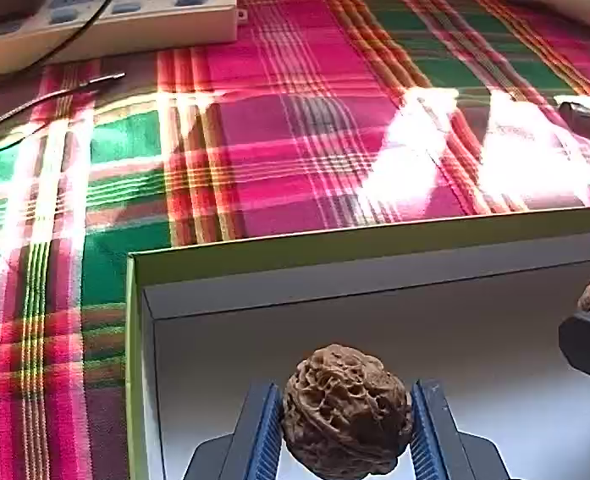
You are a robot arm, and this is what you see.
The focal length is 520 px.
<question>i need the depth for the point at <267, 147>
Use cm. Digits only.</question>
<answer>24.4</answer>
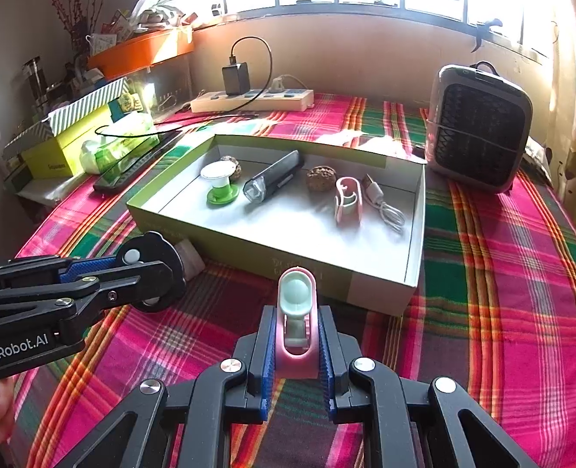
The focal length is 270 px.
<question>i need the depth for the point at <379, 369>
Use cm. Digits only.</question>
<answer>7.4</answer>
